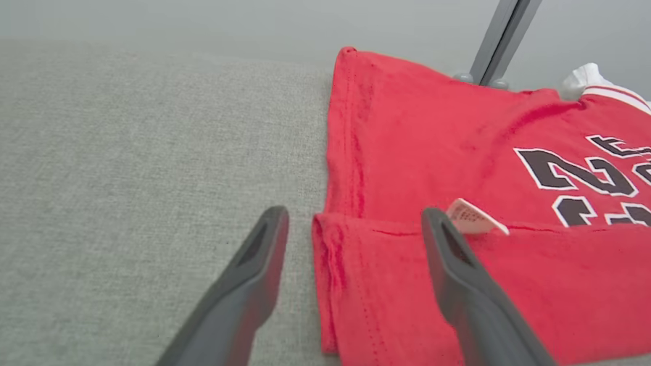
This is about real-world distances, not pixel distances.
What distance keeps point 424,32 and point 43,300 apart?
1.898 ft

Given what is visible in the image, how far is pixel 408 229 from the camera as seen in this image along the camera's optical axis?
0.577ft

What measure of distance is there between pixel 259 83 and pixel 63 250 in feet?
0.584

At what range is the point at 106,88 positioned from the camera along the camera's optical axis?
10.59 inches

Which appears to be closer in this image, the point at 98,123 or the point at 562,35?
the point at 98,123

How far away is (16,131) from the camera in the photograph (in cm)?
22.6

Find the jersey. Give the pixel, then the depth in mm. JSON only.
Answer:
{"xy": [454, 131], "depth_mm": 248}

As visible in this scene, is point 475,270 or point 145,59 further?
point 145,59

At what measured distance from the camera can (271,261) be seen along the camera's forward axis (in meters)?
0.086

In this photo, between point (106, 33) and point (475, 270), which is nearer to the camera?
point (475, 270)

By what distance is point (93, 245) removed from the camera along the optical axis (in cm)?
17.0

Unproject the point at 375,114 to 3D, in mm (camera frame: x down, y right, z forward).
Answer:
(-48, 36, 248)

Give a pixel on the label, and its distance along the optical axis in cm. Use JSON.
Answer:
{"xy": [472, 217], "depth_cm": 16.4}

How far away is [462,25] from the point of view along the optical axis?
1.825ft

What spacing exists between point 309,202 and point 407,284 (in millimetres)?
70

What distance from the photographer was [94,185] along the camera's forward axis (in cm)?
19.6

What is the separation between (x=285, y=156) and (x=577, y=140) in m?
0.228

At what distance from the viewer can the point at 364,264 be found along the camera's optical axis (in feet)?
0.516

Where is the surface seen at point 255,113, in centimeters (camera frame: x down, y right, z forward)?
(-4.9, -4.8, 25.7)
